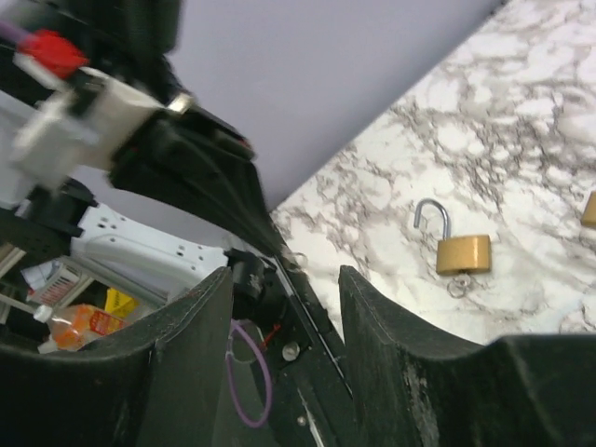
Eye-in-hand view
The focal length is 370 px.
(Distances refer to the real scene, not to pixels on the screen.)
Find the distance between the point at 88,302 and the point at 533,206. 248.2 cm
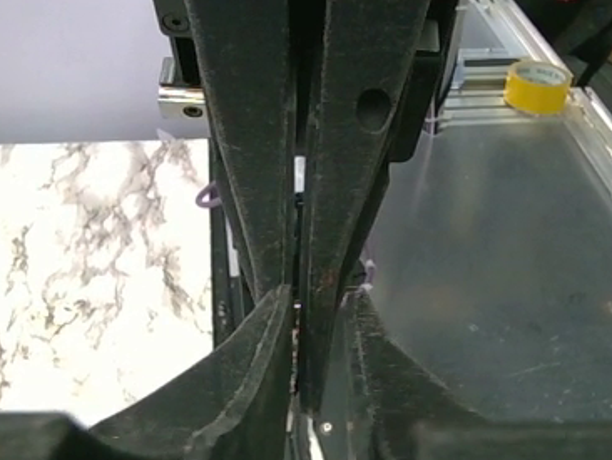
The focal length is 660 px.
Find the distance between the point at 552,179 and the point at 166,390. 85.8 cm
